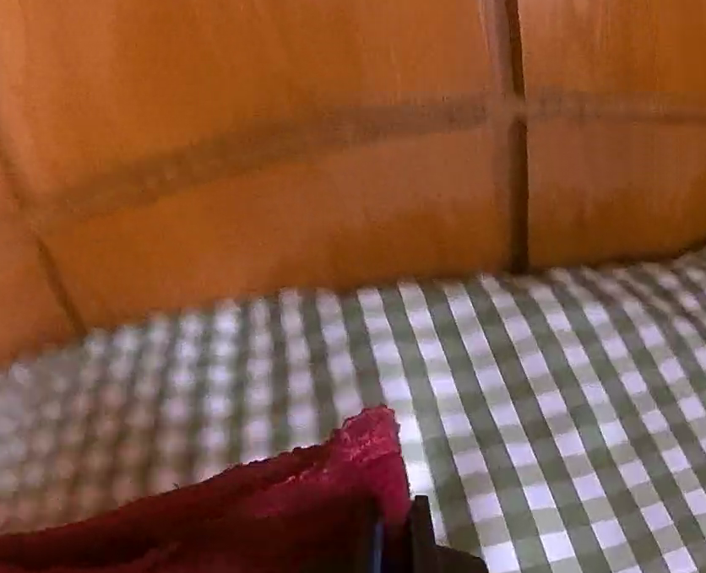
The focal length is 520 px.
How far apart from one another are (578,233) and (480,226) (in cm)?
8.7

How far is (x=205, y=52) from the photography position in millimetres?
322

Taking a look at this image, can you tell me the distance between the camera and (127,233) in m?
0.381

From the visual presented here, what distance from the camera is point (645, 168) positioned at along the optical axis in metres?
0.376

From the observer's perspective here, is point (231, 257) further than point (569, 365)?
Yes

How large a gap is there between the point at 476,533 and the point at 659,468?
0.344 feet

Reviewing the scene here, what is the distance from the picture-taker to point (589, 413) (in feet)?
0.841

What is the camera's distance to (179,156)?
0.357 m

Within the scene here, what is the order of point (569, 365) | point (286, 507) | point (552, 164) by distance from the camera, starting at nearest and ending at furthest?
point (286, 507)
point (569, 365)
point (552, 164)

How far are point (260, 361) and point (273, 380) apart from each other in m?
0.022

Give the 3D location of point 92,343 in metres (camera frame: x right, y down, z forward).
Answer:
(-0.217, 0.040, 0.391)

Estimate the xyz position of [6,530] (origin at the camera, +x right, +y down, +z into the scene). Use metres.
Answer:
(-0.232, 0.145, 0.255)

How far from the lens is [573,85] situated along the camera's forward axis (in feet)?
1.126

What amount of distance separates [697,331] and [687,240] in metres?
0.165

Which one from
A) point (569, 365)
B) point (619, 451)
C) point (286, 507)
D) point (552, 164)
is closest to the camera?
point (286, 507)

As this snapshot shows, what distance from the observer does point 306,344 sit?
336 millimetres

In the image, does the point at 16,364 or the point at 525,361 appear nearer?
the point at 525,361

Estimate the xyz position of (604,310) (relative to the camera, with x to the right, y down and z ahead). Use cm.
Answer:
(16.5, 1.1, 31.3)

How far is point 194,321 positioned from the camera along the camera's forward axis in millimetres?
394

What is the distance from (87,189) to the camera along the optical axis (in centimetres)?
36.0

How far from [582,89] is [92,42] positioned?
1.158 ft

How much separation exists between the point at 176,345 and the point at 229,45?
22.0 centimetres
